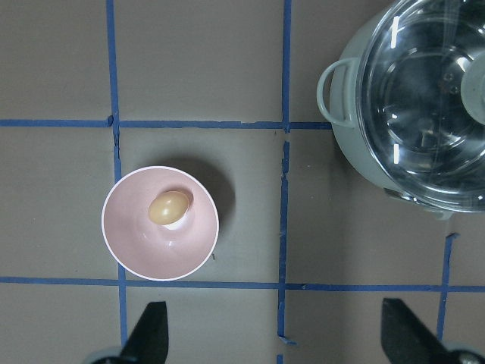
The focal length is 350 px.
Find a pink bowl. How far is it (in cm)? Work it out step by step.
Location: (157, 253)
Edge pixels: (101, 223), (218, 223)
Apparent size = 218 − 101 = 117 px
True size ≈ 14.8 cm
Distance from the camera = focal length × true size ÷ apparent size = 350 × 14.8 ÷ 117 = 44.3 cm
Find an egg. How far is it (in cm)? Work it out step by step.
Location: (169, 208)
Edge pixels: (148, 208), (187, 208)
Apparent size = 187 − 148 = 39 px
True size ≈ 5.2 cm
Distance from the camera = focal length × true size ÷ apparent size = 350 × 5.2 ÷ 39 = 46.7 cm
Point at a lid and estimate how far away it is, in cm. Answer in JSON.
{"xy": [421, 76], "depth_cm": 43.2}
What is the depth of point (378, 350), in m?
0.54
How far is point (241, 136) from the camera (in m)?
0.49
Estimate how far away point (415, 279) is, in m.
0.52
